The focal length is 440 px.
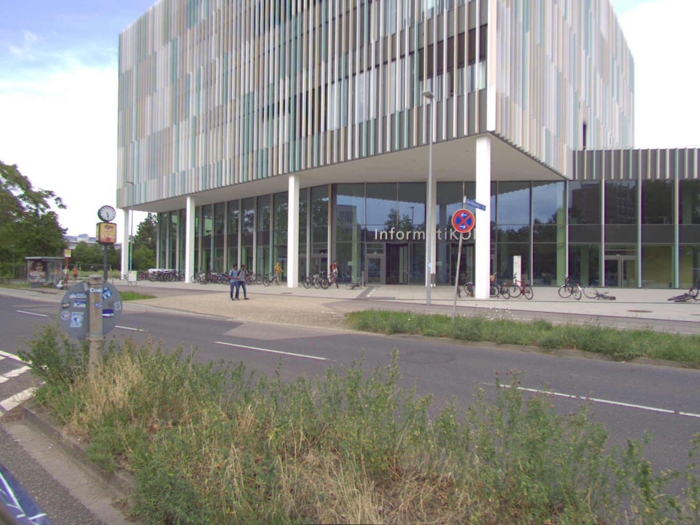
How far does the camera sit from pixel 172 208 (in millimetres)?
48165

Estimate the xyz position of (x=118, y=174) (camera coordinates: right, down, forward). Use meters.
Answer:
(-26.60, -9.86, 49.99)

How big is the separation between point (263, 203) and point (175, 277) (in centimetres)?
1134

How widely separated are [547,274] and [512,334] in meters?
46.6

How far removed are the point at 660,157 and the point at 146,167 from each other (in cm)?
4601

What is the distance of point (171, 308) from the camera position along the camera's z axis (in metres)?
18.6

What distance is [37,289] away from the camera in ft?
119

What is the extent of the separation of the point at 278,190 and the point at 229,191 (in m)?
4.33

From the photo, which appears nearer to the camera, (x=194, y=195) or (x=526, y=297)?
(x=526, y=297)

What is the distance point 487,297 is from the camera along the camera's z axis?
21957 millimetres

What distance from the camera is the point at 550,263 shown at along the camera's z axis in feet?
167

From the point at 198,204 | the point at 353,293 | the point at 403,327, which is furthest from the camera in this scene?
the point at 198,204

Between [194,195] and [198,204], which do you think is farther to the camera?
[198,204]

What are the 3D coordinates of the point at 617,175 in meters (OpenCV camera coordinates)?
(19.65, -6.24, 32.18)

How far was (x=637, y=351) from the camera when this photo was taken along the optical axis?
8.04m

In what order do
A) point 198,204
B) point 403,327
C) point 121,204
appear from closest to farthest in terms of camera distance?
point 403,327
point 198,204
point 121,204

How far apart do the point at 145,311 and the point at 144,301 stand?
5.21 meters

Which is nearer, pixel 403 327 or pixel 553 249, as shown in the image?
pixel 403 327

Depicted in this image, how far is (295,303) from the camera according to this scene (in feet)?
64.7

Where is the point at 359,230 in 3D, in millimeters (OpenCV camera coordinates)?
(738, -2468, 34321)

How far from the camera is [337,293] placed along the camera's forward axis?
85.1ft

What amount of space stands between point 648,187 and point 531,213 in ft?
27.4

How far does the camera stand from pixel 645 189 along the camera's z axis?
31.9m
